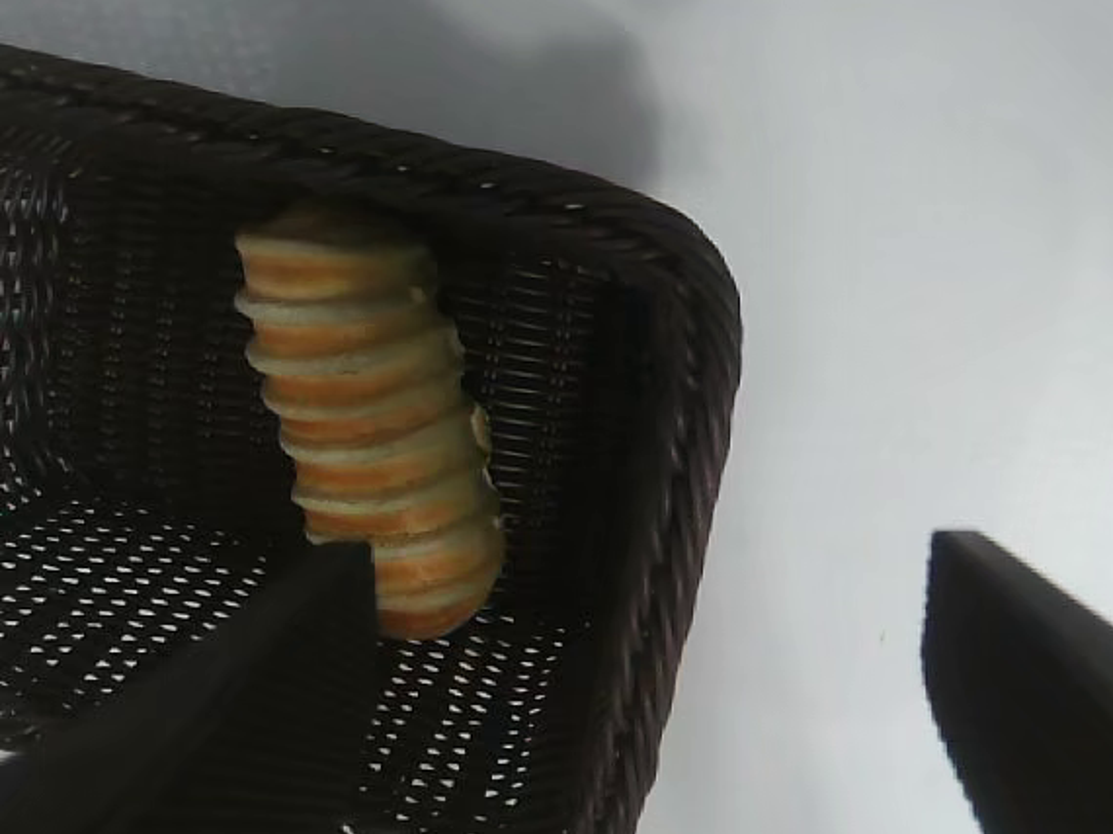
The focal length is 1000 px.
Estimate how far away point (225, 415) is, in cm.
36.7
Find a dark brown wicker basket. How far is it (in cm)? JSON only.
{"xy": [145, 473], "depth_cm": 37.6}
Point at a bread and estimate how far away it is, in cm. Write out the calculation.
Pixel: (354, 350)
Edges: (308, 204), (445, 632)
Span in pixels = √((445 - 308)² + (632 - 204)²) = 449 px
True span ≈ 15.1 cm
Depth = focal length · true span / span in pixels = 1000 · 15.1 / 449 = 33.6 cm
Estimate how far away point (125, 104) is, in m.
0.260
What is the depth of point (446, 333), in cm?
34.1
